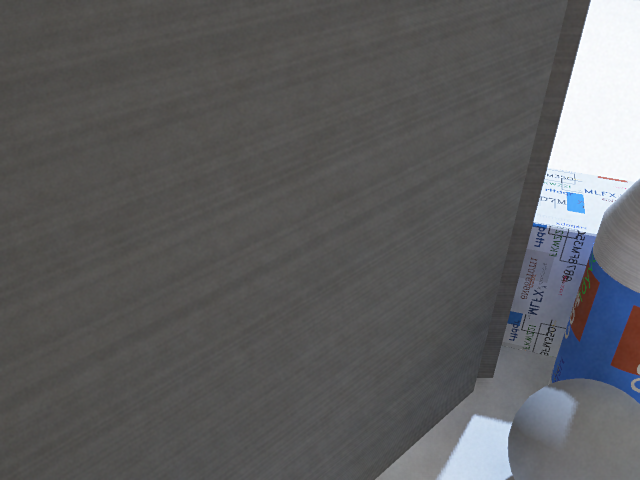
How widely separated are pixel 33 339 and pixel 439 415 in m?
0.218

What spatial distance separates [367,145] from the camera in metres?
0.177

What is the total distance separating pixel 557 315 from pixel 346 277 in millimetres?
177

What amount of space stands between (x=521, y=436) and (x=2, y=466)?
186 mm

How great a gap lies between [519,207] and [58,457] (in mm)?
199

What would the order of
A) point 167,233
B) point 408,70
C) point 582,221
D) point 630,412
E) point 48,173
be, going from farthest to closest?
1. point 582,221
2. point 630,412
3. point 408,70
4. point 167,233
5. point 48,173

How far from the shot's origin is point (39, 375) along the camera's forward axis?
0.428 feet

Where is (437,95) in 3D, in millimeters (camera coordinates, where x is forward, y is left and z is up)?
(191, -33, 41)

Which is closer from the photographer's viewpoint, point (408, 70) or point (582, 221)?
point (408, 70)

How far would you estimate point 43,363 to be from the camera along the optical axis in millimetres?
130

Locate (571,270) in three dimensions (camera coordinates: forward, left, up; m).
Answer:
(0.319, -0.118, -0.014)

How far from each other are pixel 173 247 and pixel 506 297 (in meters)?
0.198

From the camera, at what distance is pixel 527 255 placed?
1.053 feet

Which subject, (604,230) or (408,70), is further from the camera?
(604,230)

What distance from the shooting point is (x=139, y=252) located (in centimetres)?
13.6

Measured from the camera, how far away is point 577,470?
0.774 feet

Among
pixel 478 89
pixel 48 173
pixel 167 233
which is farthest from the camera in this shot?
pixel 478 89

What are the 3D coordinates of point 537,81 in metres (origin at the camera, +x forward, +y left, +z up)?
(0.234, -0.075, 0.055)

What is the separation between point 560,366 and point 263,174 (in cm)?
20.4

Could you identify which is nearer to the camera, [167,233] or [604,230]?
[167,233]

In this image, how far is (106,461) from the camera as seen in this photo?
0.508ft

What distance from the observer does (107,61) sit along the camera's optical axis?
0.113 meters

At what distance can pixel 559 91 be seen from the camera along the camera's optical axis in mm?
249
